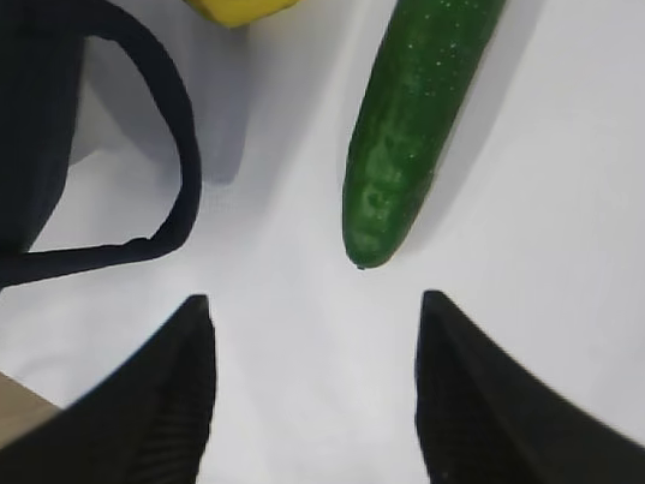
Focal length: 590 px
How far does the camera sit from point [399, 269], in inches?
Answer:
12.0 in.
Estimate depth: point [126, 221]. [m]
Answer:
0.350 m.
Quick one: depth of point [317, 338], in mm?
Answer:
330 mm.
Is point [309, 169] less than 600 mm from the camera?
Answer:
Yes.
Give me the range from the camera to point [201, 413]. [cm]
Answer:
10.8 cm.
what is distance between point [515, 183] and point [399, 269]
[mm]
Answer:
72 mm.
